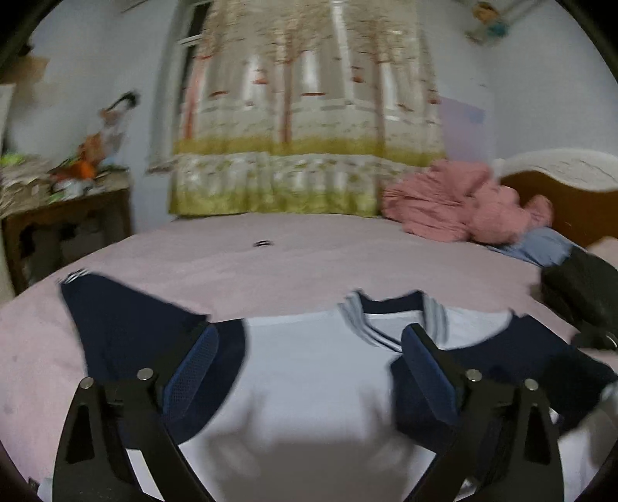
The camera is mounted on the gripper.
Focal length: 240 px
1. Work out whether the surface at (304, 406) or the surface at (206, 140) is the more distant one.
the surface at (206, 140)
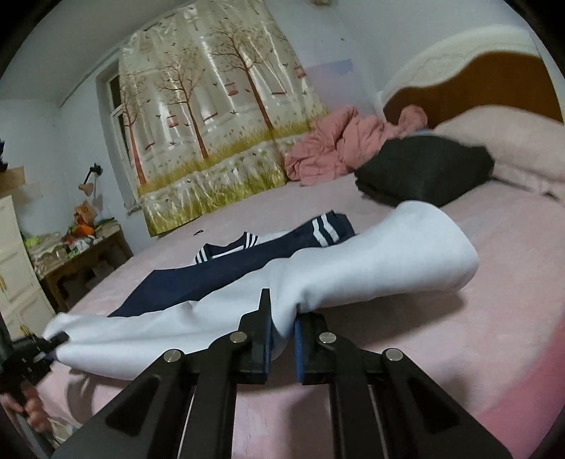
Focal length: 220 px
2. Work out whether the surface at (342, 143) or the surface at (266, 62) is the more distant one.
the surface at (266, 62)
